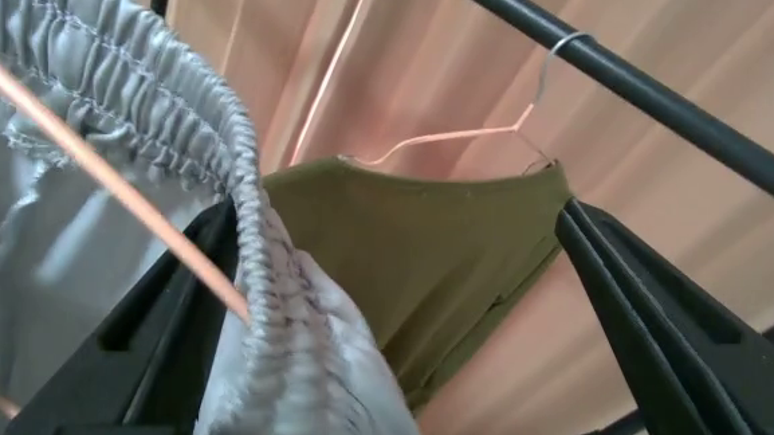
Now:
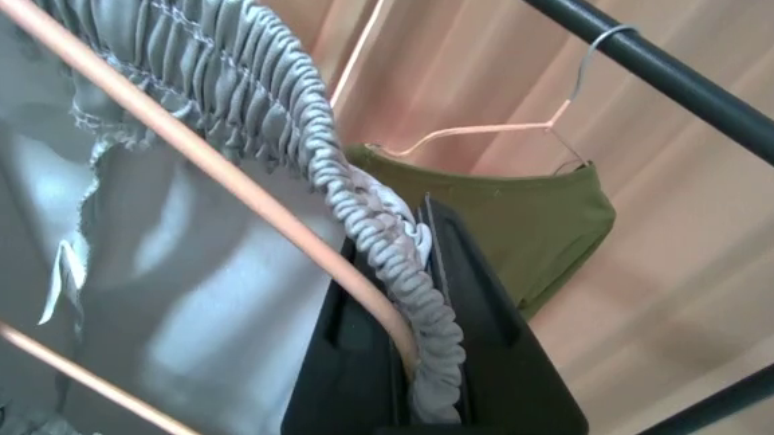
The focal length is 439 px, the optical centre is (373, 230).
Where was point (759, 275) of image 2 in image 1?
[733, 264]
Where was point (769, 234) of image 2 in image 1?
[739, 224]
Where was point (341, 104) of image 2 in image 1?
[319, 113]
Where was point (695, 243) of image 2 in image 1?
[670, 236]
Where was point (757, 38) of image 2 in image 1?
[715, 36]
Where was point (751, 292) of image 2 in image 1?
[726, 281]
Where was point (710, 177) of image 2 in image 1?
[680, 171]
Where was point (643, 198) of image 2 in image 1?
[618, 193]
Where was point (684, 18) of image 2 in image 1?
[646, 19]
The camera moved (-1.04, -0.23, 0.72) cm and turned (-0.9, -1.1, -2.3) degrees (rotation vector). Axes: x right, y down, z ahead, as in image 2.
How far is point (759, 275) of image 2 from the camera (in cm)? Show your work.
Match in image 1: (733, 264)
Lens distortion: small
Without the rotation = (733, 264) rotated by (0.9, 1.1, 2.3) degrees = (745, 272)
Disparity in x = 745 - 759 = -14 px
Pixels from centre = 745 - 373 = 372 px
Depth = (focal length * move right - pixels from centre * move ahead) / disparity = (439 * (-1.04) - 372 * 0.72) / (-14) = (-456.56 - 267.84) / (-14) = -724.4 / (-14) = 51.7 cm
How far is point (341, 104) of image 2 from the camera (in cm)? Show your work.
Match in image 1: (319, 113)
Lens distortion: small
Without the rotation = (319, 113) rotated by (0.9, 1.1, 2.3) degrees = (332, 104)
Disparity in x = 332 - 341 = -9 px, too small to triangulate
Depth by eye: about 69.5 cm
